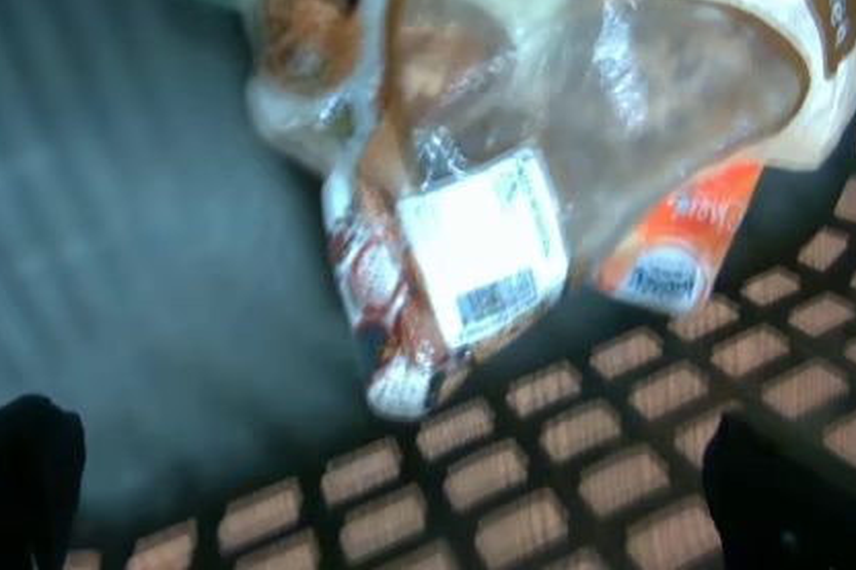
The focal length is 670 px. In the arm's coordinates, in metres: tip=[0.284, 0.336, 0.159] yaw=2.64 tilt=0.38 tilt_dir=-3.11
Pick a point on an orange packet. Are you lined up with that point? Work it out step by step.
Orange packet: pixel (661, 268)
Where the gripper would land: (250, 202)
Offset right in the picture ≈ 0.142 m
Offset up in the picture ≈ -0.027 m
Picture right, in the arm's axes = (cos(yaw), sin(yaw)) = (cos(2.64), sin(2.64)) = (-0.877, 0.481)
Picture up, in the arm's axes = (-sin(yaw), cos(yaw)) = (-0.481, -0.877)
Move = offset right × picture right + offset up × picture up = 0.142 × (-0.877, 0.481) + (-0.027) × (-0.481, -0.877) = (-0.112, 0.092) m
New position = tip + move = (0.284, 0.336) + (-0.112, 0.092) = (0.172, 0.428) m
Distance to move = √((-0.112)² + 0.092²) = 0.145 m
Lined up (within 0.02 m)? 0.145 ≥ 0.02, so no
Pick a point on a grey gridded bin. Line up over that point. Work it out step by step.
Grey gridded bin: pixel (36, 219)
Where the gripper would land: (250, 202)
Offset right in the picture ≈ -0.064 m
Offset up in the picture ≈ -0.001 m
Picture right, in the arm's axes = (cos(yaw), sin(yaw)) = (cos(2.64), sin(2.64)) = (-0.877, 0.481)
Picture up, in the arm's axes = (-sin(yaw), cos(yaw)) = (-0.481, -0.877)
Move = offset right × picture right + offset up × picture up = -0.064 × (-0.877, 0.481) + (-0.001) × (-0.481, -0.877) = (0.057, -0.030) m
New position = tip + move = (0.284, 0.336) + (0.057, -0.030) = (0.341, 0.306) m
Distance to move = √(0.057² + (-0.030)²) = 0.064 m
Lined up before the move (within 0.02 m)? 0.064 ≥ 0.02, so no
